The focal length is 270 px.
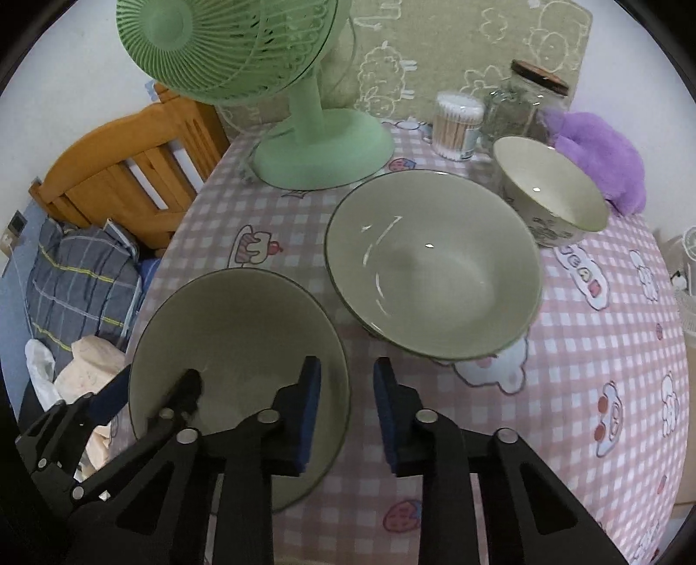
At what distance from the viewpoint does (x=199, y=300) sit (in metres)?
0.137

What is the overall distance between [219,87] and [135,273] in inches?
26.11

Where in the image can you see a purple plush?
(604, 157)

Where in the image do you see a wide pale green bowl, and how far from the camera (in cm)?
(235, 330), 14.8 cm

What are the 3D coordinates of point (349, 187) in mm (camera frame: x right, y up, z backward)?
(3, 113, -257)

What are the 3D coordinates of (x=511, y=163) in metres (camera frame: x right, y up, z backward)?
(0.155, 0.127, -0.193)

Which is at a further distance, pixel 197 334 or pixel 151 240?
pixel 151 240

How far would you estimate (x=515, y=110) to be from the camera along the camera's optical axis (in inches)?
7.46

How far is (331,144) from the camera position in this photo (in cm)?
26.3

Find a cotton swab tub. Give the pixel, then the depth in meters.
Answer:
[457, 126], 0.229 meters

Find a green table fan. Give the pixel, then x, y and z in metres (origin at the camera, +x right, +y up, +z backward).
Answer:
(322,152), at (-0.026, 0.158, -0.259)

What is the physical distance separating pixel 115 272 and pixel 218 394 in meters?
0.680

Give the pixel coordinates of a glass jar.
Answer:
[517,108]

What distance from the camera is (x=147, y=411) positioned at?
10.8cm

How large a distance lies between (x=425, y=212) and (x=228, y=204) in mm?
211

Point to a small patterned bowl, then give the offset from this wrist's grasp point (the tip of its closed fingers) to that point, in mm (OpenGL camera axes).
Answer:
(553, 191), offset (211, 146, -68)

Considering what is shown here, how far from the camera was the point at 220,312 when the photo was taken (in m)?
0.143

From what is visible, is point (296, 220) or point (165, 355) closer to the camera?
point (165, 355)

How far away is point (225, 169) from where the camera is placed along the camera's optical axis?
11.64 inches

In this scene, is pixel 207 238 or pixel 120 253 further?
pixel 120 253

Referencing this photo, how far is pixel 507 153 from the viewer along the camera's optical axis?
0.619ft

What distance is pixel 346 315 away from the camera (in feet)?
0.643

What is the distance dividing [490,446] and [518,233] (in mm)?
129
